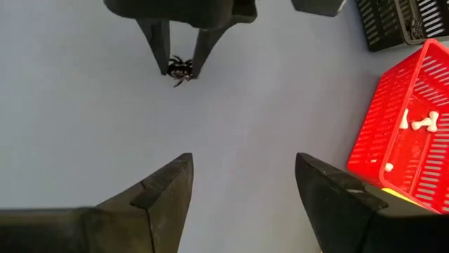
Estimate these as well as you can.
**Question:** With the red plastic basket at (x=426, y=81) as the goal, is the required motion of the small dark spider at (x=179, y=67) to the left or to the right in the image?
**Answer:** right

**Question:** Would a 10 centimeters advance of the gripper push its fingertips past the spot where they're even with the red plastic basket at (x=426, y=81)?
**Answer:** nope

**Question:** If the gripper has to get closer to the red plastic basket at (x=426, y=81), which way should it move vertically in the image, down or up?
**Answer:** up

